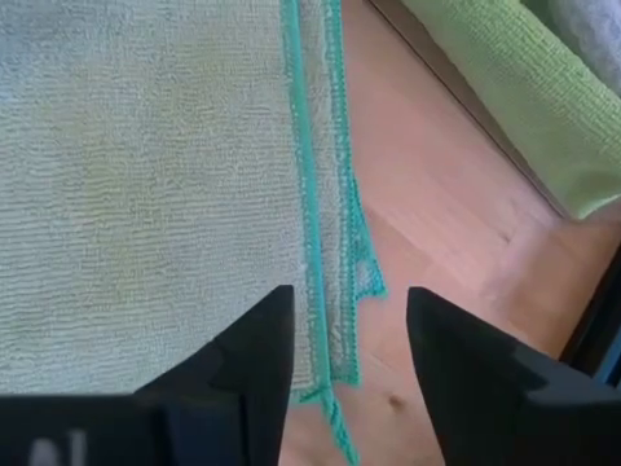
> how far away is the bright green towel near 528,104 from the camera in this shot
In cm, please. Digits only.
16.5
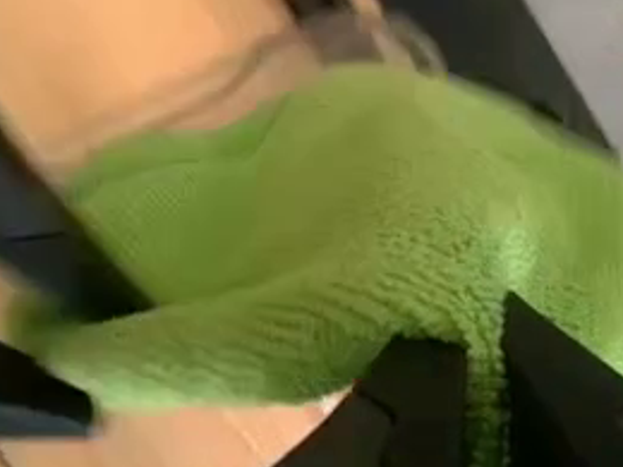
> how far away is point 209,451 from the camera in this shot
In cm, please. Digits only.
32.3
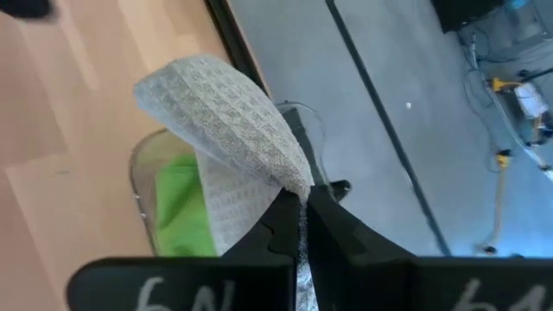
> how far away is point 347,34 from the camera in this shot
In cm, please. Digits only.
165.6
